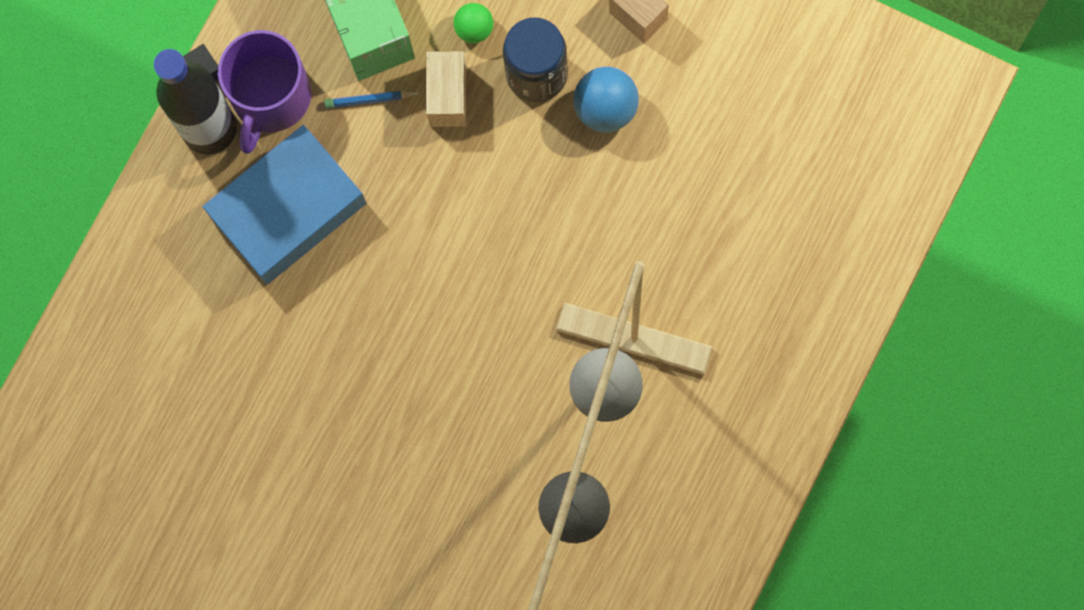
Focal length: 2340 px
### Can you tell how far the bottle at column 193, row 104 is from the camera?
2.33 m

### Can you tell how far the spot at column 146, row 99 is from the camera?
3.34 m

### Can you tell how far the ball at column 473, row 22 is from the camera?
2.45 m

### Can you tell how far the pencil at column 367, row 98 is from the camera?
2.48 m

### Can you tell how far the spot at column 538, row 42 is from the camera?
2.39 m

